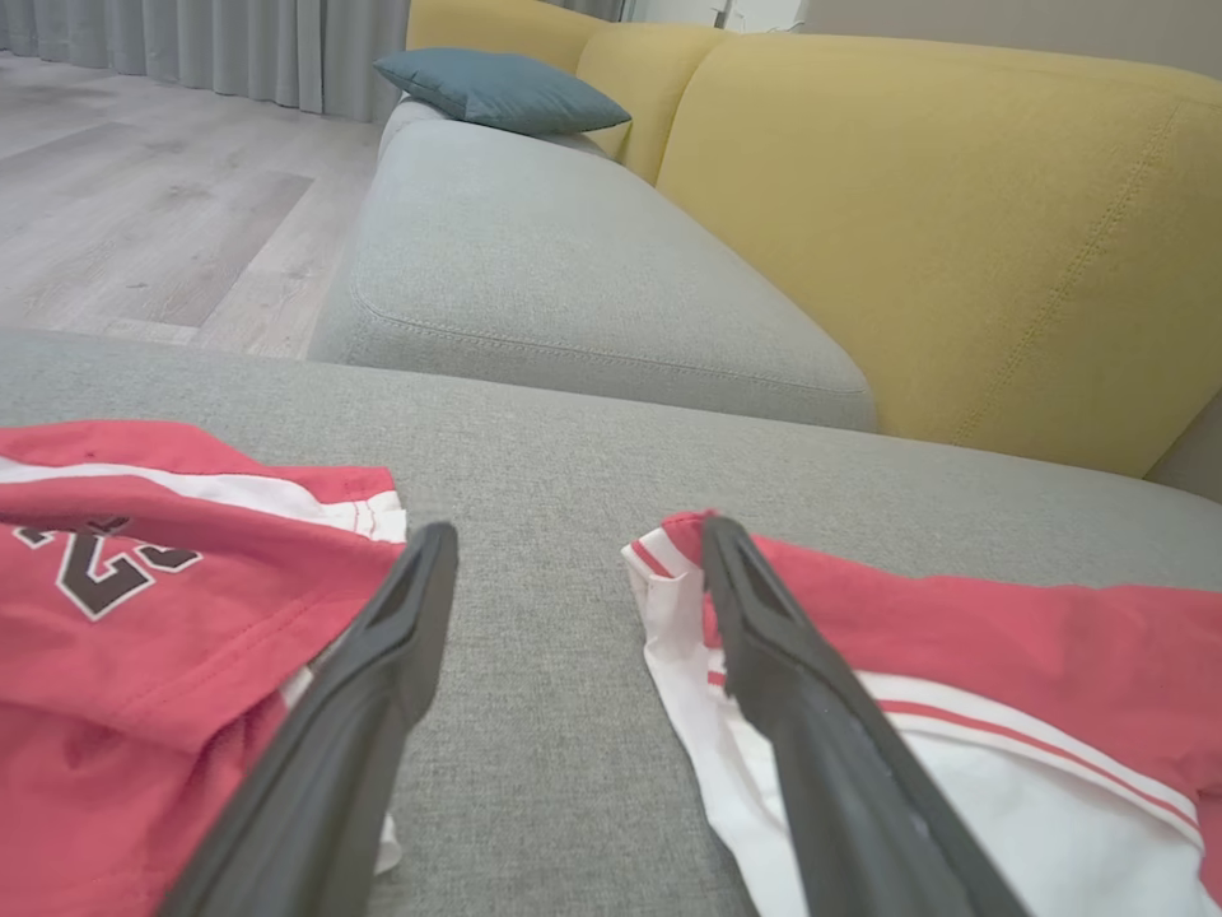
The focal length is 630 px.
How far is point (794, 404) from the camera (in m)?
0.60
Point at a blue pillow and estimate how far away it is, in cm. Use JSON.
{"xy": [499, 91], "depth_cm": 138.8}
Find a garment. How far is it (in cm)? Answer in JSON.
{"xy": [57, 590], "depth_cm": 13.9}
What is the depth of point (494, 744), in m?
0.17
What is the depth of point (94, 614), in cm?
14.1
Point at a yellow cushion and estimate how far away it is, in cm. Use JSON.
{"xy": [1036, 218], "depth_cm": 54.2}
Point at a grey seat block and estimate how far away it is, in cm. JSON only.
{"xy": [532, 275], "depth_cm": 57.6}
